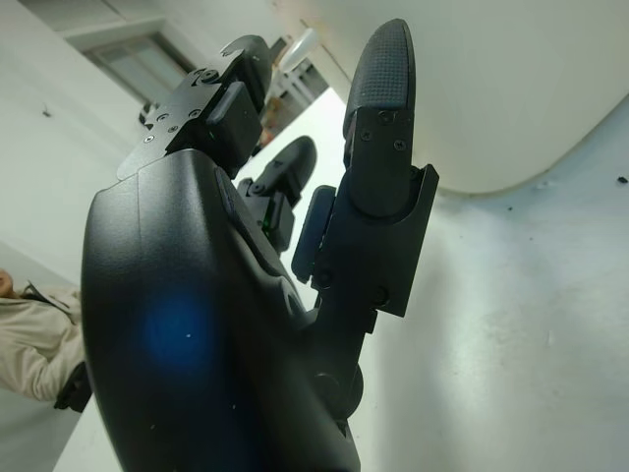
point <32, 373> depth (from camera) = 76.8 cm
